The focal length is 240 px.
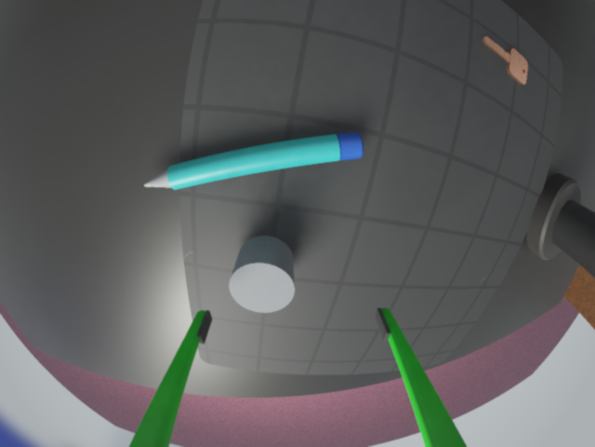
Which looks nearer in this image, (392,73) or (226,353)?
(392,73)

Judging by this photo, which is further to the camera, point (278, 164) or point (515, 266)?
point (515, 266)

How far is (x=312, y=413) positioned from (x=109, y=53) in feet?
7.723

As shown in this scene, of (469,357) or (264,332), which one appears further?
(469,357)

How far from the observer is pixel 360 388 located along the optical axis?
1.435 meters

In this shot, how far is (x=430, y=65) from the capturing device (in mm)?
103

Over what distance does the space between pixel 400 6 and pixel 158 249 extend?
221 millimetres

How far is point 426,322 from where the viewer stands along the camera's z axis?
192mm

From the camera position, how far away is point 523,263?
17.6 centimetres

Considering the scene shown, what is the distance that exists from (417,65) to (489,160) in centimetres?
8.5

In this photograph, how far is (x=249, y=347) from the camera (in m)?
0.194

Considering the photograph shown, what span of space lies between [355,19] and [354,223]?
0.121m

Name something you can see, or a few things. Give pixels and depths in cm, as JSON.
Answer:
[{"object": "marker", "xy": [261, 159], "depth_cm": 11.3}, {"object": "cylinder", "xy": [263, 275], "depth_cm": 12.2}, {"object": "key", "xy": [510, 61], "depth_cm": 9.2}]

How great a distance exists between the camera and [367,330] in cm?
18.9

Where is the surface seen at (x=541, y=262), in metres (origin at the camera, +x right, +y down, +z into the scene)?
(0.296, 0.047, 0.180)

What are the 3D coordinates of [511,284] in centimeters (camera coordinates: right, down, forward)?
(24.2, 6.9, 18.8)

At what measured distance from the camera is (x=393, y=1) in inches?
3.40

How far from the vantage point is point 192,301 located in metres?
0.168
